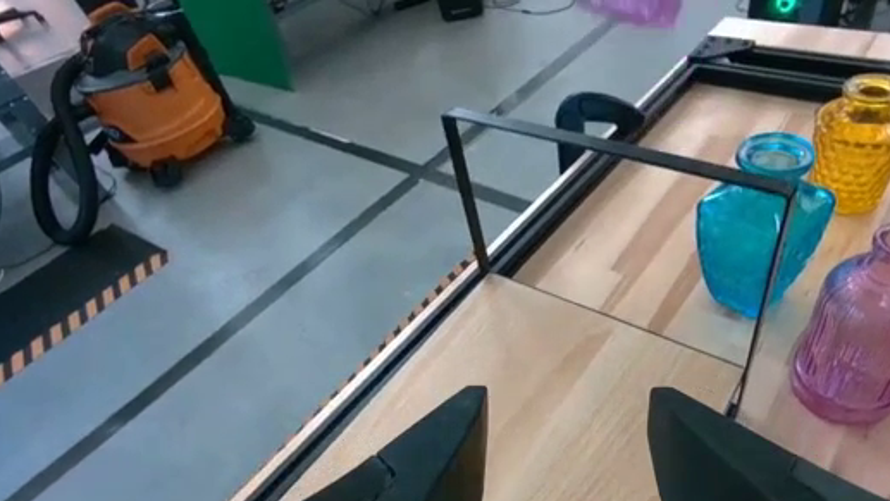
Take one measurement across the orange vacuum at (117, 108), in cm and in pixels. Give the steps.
Actual size ≈ 82.6 cm
Edge pixels: (33, 164), (205, 52)
Size in pixels = √((205 − 33)² + (164 − 52)²) = 205 px
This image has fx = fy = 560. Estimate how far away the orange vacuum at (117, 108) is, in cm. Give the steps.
Distance from the camera = focal length × actual size / size in pixels = 560 × 82.6 / 205 = 225.6 cm
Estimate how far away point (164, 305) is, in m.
1.88
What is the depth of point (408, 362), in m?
0.38
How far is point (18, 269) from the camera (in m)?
2.15
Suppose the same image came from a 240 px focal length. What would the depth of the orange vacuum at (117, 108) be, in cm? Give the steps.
Distance from the camera = focal length × actual size / size in pixels = 240 × 82.6 / 205 = 96.7 cm
